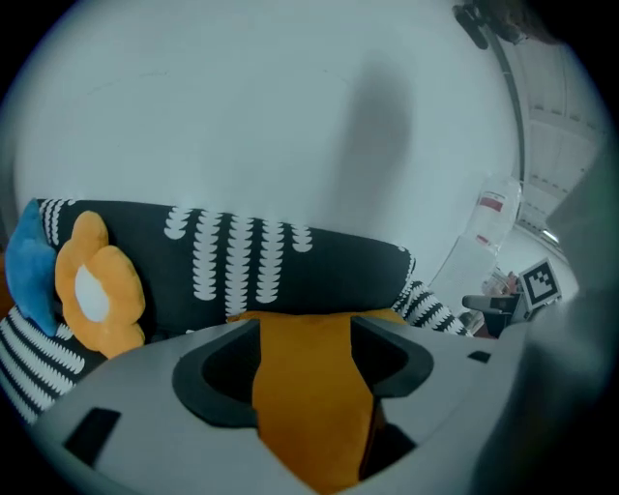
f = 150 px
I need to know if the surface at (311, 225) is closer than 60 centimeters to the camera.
Yes
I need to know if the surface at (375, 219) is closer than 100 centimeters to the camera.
Yes
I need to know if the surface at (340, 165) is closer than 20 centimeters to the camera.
No
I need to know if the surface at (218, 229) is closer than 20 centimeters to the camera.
No
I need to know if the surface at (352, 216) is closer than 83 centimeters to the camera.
Yes
